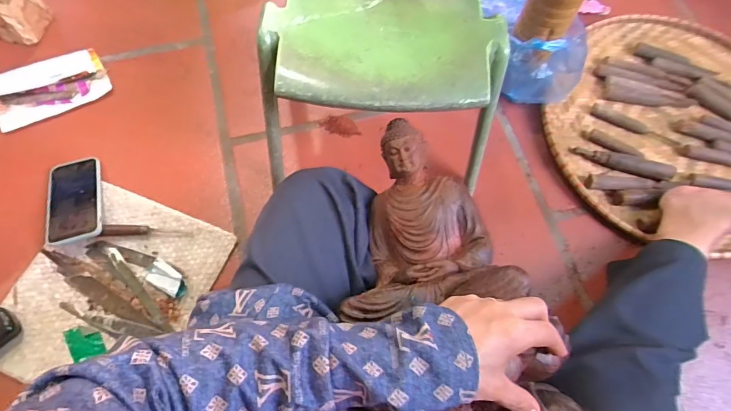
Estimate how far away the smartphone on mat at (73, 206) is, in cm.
70.1
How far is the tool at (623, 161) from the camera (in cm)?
74.7
